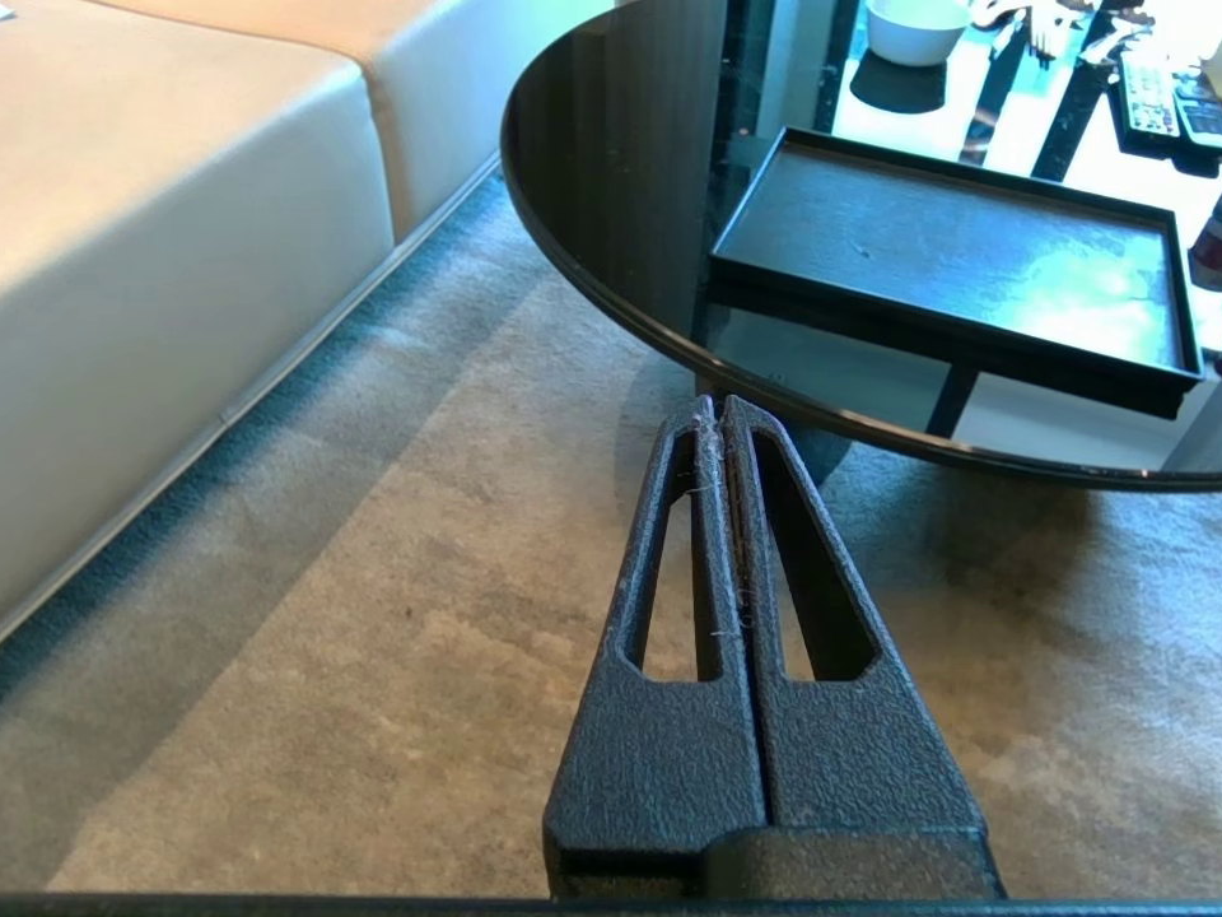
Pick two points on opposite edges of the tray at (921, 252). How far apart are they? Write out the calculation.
Real size ~ 36.7 cm
Edge pixels: (738, 206), (1190, 320)
Apparent size = sqrt((1190 - 738)**2 + (320 - 206)**2) = 466 px
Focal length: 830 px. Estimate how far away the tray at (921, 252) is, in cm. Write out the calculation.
Distance = focal length * real size / apparent size = 830 * 36.7 / 466 = 65.4 cm
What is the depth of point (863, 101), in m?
0.903
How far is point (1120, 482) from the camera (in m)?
0.531
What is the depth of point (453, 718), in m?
0.876
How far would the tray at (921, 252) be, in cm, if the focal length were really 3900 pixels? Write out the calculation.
Distance = focal length * real size / apparent size = 3900 * 36.7 / 466 = 307.1 cm
